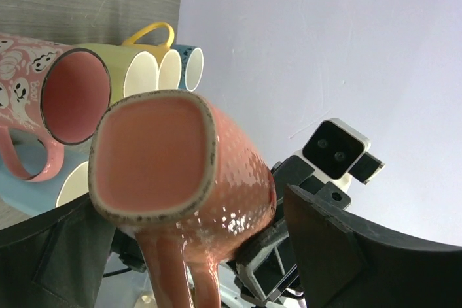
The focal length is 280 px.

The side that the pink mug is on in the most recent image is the left.
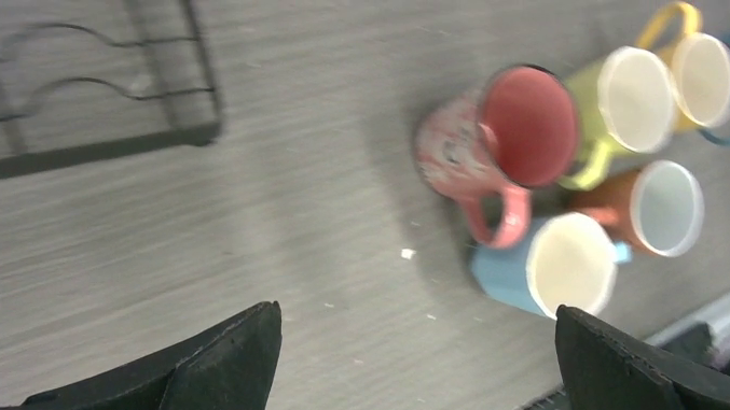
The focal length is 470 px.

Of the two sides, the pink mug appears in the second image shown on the right.
